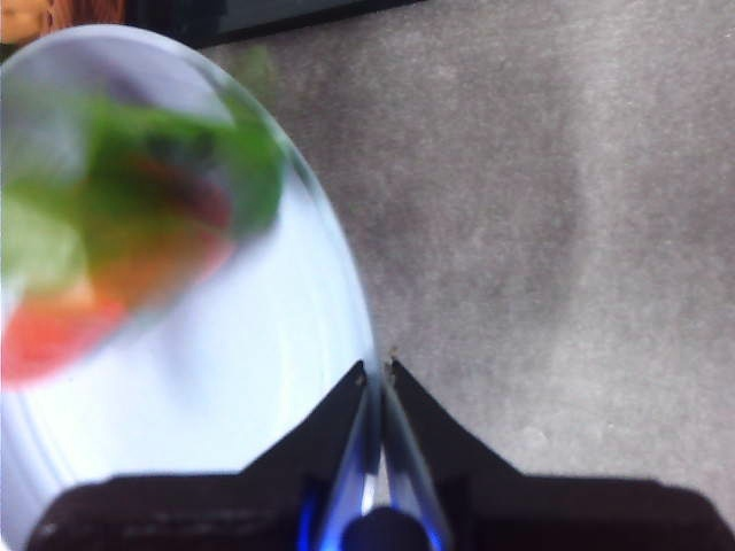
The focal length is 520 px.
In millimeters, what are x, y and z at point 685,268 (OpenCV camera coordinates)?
(107, -2, 181)

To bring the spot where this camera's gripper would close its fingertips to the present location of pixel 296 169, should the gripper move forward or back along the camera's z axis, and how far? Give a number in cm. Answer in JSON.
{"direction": "forward", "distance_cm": 3.3}

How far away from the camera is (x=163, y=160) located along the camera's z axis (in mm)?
174

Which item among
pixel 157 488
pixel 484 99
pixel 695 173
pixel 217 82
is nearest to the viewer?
pixel 157 488

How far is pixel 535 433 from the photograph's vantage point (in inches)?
8.01

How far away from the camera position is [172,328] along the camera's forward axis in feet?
0.602

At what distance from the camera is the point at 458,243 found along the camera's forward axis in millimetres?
220

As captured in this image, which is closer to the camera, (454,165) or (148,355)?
(148,355)

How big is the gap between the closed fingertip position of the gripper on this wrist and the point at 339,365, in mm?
34

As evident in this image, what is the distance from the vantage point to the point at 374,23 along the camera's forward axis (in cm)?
24.0

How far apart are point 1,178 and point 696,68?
24.8 cm

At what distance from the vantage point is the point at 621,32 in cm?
19.2

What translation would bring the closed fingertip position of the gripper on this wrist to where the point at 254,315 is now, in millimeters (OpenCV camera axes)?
(-41, -16, 46)

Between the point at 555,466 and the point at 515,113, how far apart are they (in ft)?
0.460

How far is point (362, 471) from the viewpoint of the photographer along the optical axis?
109 millimetres

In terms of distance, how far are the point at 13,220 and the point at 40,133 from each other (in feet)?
0.120

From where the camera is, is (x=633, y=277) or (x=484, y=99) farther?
(x=484, y=99)

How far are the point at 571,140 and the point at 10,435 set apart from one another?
24.3 centimetres

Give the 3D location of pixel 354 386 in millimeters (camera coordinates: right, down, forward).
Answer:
(-5, 24, 111)

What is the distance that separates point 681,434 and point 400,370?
0.121 meters

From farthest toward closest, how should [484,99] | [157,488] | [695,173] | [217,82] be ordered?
[484,99]
[695,173]
[217,82]
[157,488]

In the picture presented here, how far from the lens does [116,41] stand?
0.504ft

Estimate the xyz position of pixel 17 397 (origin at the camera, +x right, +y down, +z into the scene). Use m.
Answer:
(-0.139, 0.048, 0.201)

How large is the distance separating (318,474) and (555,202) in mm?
157

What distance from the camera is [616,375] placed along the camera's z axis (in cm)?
19.1

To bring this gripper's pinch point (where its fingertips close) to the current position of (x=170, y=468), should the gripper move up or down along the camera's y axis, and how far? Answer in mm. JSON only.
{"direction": "down", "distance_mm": 38}

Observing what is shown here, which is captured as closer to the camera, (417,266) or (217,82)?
(217,82)
